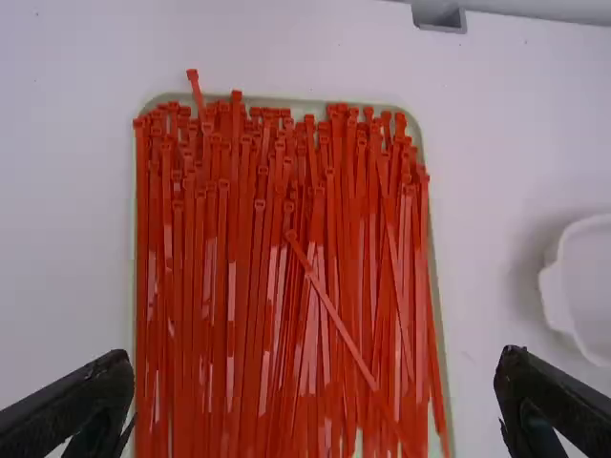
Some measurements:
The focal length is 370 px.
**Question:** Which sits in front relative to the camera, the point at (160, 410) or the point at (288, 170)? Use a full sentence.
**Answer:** Of the point at (160, 410) and the point at (288, 170), the camera is closer to the point at (160, 410).

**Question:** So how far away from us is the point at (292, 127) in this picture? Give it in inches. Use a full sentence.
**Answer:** Relative to the camera, the point at (292, 127) sits at a depth of 14 inches.

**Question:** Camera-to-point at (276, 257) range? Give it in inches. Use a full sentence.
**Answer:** The range from the camera to the point at (276, 257) is 12 inches.

